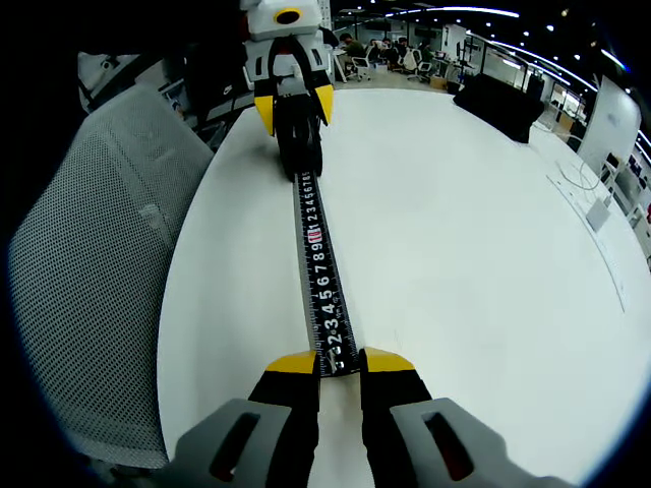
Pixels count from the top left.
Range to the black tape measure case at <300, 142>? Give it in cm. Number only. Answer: 19.2
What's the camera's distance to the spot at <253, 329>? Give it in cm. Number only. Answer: 13.7
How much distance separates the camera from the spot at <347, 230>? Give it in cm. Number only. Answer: 18.2
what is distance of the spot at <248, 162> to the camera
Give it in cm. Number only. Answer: 26.9
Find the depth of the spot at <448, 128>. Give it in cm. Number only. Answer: 30.7
